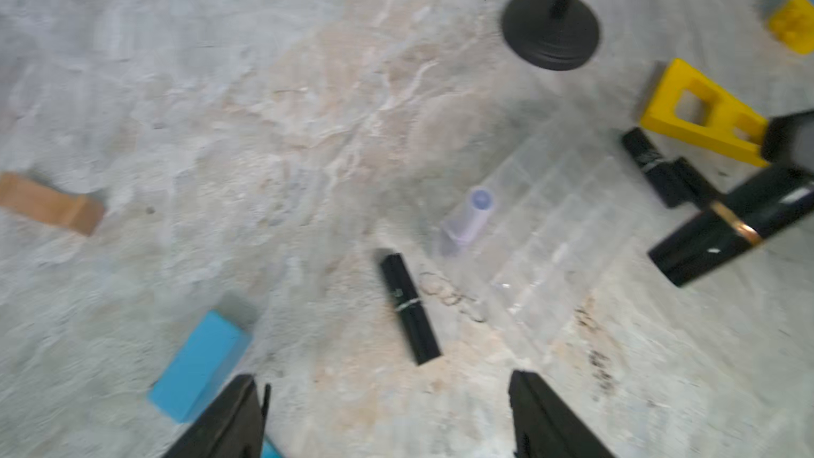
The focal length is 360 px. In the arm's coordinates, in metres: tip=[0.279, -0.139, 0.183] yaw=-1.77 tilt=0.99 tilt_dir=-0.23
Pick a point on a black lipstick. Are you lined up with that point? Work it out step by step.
Black lipstick: pixel (409, 307)
Going straight down, the gripper lands at: (375, 399)
Offset right in the picture ~ 0.024 m
Offset up in the picture ~ 0.055 m
Picture right, in the arm's axes = (cos(yaw), sin(yaw)) = (cos(-1.77), sin(-1.77)) = (-0.198, -0.980)
Picture up, in the arm's axes = (-sin(yaw), cos(yaw)) = (0.980, -0.198)
Move = offset right * picture right + offset up * picture up = 0.024 * (-0.198, -0.980) + 0.055 * (0.980, -0.198) = (0.049, -0.034) m
New position = tip + move = (0.279, -0.139) + (0.049, -0.034) = (0.328, -0.173) m
Length of the move = sqrt(0.049**2 + (-0.034)**2) = 0.060 m
Lined up (within 0.02 m)? 0.060 >= 0.02, so no
